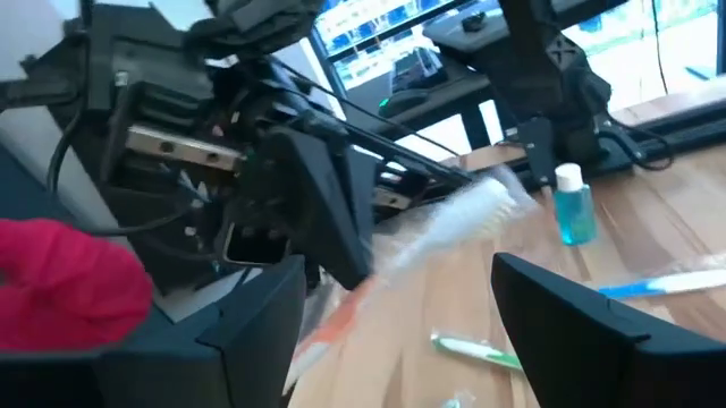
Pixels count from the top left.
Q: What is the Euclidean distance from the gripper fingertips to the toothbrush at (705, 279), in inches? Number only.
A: 13
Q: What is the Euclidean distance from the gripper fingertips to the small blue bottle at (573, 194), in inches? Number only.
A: 13
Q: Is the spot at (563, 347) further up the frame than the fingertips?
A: no
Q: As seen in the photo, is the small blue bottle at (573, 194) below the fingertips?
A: no
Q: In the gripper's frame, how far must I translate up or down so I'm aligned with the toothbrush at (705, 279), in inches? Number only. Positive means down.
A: 4
